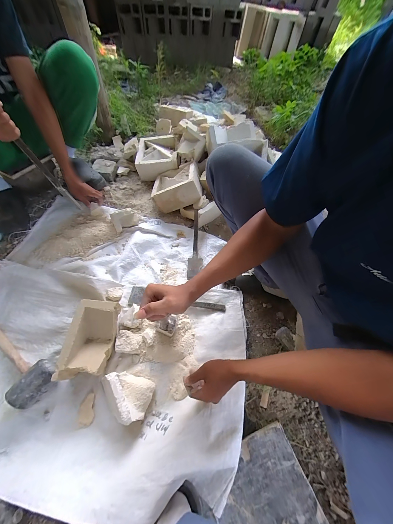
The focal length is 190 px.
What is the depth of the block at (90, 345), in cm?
53.9
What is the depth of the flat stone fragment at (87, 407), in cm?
49.9
